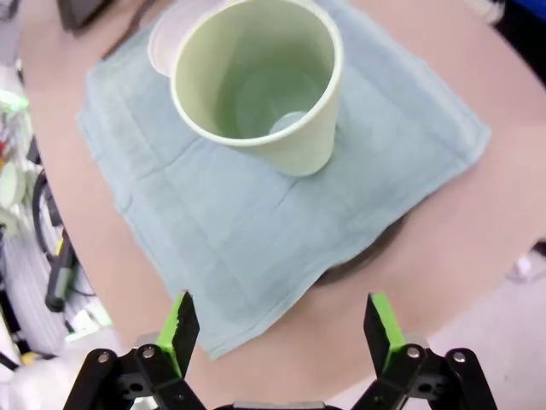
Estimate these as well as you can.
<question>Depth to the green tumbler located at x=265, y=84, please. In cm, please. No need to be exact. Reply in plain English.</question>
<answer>From the lens, the green tumbler located at x=265, y=84 is about 23 centimetres away.</answer>
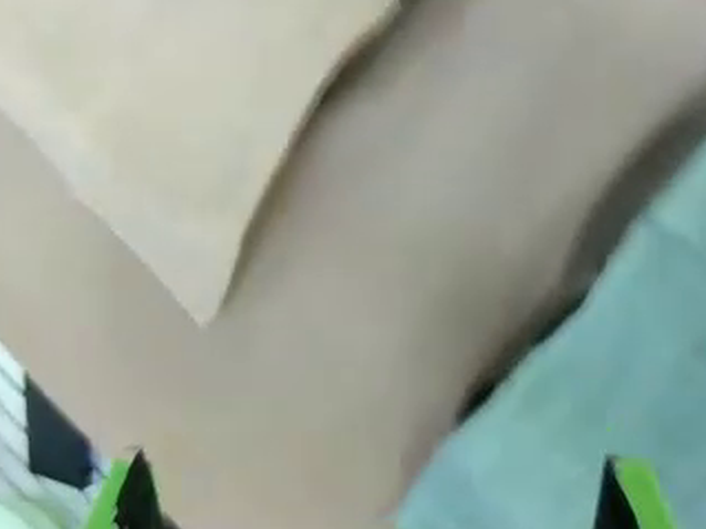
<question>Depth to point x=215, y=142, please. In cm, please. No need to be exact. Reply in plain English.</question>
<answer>From the lens, point x=215, y=142 is about 36 centimetres away.</answer>
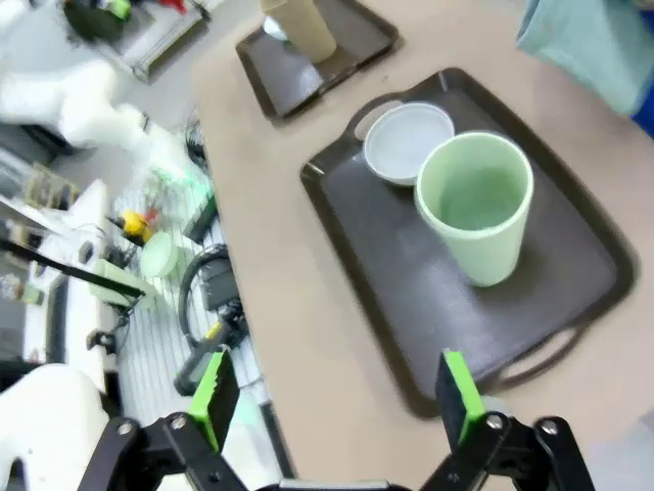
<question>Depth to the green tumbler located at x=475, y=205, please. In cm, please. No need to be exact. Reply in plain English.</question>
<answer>From the lens, the green tumbler located at x=475, y=205 is about 34 centimetres away.</answer>
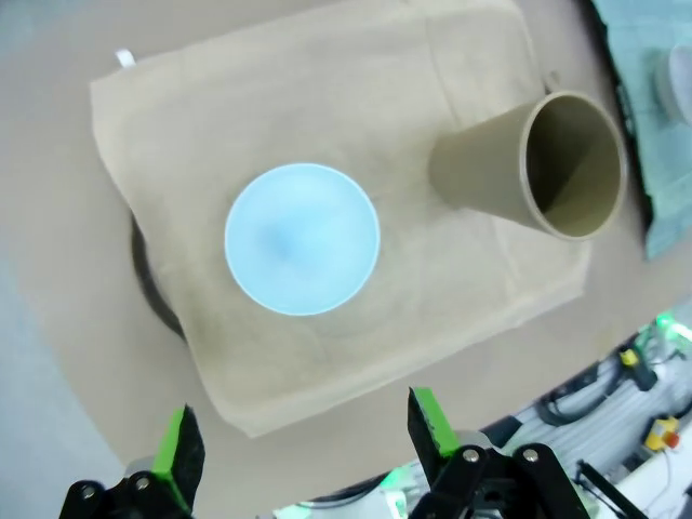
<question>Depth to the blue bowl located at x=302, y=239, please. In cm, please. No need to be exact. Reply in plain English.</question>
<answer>From the lens, the blue bowl located at x=302, y=239 is about 31 centimetres away.</answer>
